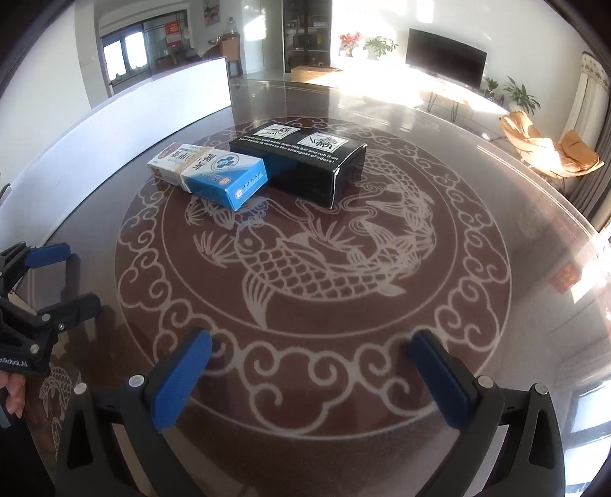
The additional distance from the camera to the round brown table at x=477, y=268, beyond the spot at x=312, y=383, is four centimetres.
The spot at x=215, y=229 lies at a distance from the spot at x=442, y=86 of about two hundred sixty-five centimetres.
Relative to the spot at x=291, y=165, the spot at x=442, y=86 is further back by one hundred forty-three centimetres.
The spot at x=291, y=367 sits ten centimetres from the camera.
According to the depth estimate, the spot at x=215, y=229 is fifteen centimetres from the camera.
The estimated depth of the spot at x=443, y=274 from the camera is thirteen centimetres.
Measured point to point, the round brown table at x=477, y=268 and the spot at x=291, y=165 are fifteen centimetres apart.
